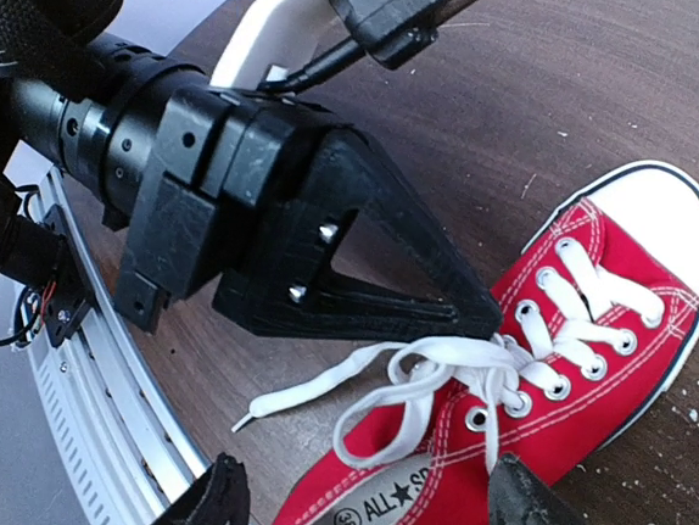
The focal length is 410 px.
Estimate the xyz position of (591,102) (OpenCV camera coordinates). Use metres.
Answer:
(0.152, -0.100, 0.215)

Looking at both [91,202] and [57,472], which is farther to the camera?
[91,202]

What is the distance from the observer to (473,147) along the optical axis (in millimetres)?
236

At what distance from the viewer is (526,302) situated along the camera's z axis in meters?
0.147

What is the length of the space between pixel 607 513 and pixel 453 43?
1.038ft

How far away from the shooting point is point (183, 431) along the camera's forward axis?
9.19 inches

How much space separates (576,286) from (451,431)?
0.073m

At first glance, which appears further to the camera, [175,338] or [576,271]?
[175,338]

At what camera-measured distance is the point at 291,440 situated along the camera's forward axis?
0.207 metres

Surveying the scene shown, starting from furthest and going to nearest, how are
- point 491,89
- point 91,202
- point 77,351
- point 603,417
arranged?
1. point 91,202
2. point 77,351
3. point 491,89
4. point 603,417

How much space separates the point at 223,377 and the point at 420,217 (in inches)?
7.02

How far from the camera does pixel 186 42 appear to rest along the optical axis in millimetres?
462

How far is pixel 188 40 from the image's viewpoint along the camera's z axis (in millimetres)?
464

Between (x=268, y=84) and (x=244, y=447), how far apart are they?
0.628ft

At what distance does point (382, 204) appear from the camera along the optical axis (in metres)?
0.107

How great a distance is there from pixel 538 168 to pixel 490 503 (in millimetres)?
184

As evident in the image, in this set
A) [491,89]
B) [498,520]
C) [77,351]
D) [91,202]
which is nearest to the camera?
[498,520]

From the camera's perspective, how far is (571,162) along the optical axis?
20.7 cm

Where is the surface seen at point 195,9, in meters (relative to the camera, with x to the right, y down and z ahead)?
(-0.222, -0.359, 0.484)

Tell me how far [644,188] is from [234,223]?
0.161 meters

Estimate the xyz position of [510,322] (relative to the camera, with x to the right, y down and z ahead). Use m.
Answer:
(0.061, 0.023, 0.149)

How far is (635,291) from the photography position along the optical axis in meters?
0.129
